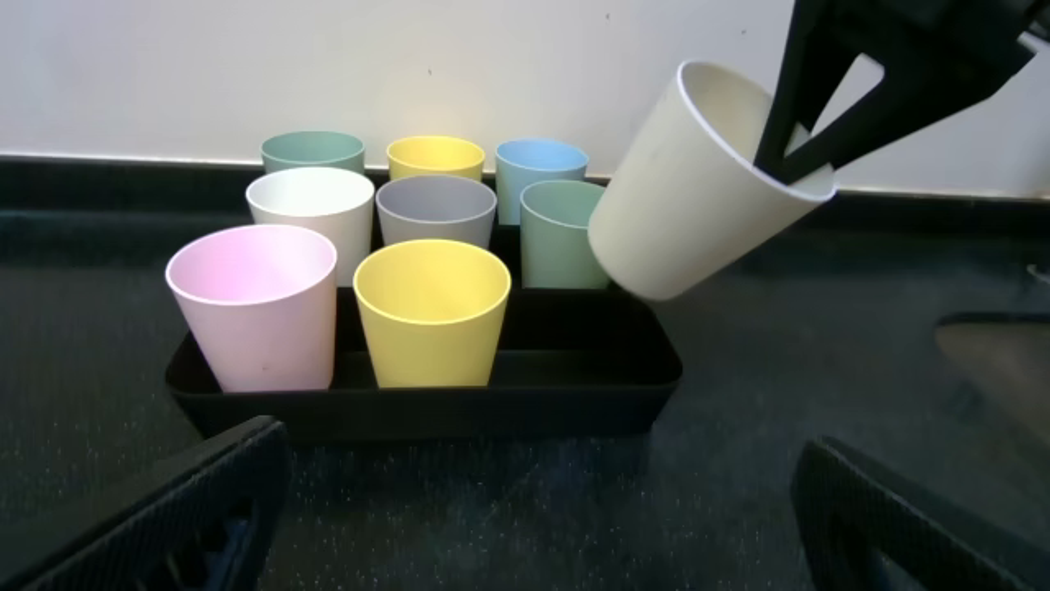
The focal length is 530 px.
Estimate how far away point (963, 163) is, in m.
0.56
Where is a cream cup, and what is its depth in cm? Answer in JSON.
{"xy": [696, 189], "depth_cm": 19.3}
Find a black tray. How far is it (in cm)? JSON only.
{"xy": [427, 404], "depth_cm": 27.0}
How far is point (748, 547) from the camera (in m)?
0.25
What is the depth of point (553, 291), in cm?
33.6
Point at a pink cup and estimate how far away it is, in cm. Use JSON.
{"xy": [253, 304], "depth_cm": 23.1}
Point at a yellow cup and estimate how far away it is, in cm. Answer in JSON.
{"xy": [432, 309], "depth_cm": 31.4}
